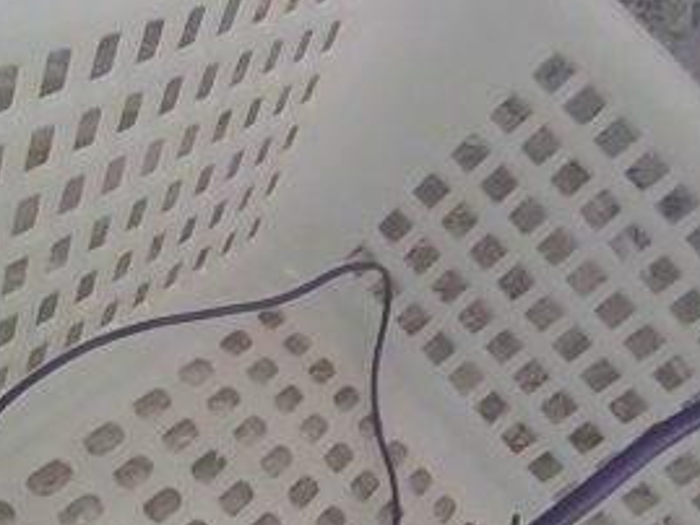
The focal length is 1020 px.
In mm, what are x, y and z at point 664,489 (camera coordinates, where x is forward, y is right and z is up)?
(265, 82, -60)

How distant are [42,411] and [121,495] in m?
0.02

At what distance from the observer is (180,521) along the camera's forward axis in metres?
0.22

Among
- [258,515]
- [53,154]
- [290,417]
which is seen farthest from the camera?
[290,417]

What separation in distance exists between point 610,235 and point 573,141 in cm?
2.5

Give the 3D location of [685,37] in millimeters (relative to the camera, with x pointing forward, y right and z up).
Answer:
(456, 147, 98)

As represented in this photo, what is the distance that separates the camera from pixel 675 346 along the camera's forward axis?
0.838ft

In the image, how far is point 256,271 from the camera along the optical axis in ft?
0.91

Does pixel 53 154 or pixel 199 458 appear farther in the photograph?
pixel 199 458

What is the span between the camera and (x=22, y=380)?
0.21 meters

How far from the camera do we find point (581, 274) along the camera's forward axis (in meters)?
0.26

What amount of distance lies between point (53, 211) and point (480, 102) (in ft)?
0.38

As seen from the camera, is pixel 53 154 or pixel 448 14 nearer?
pixel 53 154

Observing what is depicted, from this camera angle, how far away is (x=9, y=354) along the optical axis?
20.4 centimetres

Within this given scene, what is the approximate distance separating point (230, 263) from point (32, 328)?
7.0cm

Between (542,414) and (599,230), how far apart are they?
0.05 meters

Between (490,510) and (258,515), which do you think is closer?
(258,515)

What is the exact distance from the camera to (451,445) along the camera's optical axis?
0.28 metres

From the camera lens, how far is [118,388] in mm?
228

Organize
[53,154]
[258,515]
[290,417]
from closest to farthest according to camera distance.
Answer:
1. [53,154]
2. [258,515]
3. [290,417]

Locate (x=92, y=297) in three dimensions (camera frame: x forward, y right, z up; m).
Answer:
(0.219, -0.056, -0.008)

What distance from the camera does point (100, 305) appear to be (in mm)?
224

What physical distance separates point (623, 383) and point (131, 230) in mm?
131
